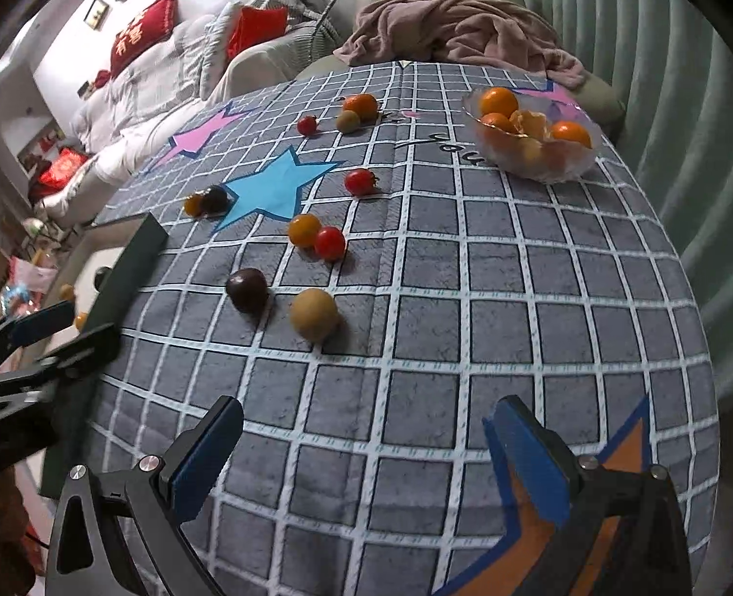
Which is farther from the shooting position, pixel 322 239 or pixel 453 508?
pixel 322 239

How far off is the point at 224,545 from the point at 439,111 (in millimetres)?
421

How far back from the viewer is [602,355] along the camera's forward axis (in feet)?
0.408

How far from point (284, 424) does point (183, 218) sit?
242 millimetres

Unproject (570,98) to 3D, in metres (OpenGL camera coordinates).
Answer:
(0.301, 0.304, -0.294)

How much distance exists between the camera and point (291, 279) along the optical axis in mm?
186

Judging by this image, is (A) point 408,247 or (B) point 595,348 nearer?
(B) point 595,348

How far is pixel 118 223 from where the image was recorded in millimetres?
248

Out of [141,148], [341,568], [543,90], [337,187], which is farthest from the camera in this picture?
[141,148]

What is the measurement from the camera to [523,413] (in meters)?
0.085

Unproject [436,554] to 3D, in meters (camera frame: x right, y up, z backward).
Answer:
(0.030, -0.111, -0.092)

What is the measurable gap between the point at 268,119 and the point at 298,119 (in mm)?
65

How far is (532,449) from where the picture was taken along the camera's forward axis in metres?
0.071

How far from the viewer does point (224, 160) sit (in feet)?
1.026

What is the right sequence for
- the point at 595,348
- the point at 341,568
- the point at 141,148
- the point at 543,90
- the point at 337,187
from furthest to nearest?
1. the point at 141,148
2. the point at 543,90
3. the point at 337,187
4. the point at 595,348
5. the point at 341,568

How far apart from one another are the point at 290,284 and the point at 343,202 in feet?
0.257

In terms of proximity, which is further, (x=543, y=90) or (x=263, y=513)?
(x=543, y=90)

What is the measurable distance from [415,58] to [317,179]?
29.49 inches

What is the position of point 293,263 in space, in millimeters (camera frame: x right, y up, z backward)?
(-48, 23, -194)

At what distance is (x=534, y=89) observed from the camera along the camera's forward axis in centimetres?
32.3

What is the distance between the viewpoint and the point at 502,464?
109 mm

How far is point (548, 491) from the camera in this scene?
5.7 cm
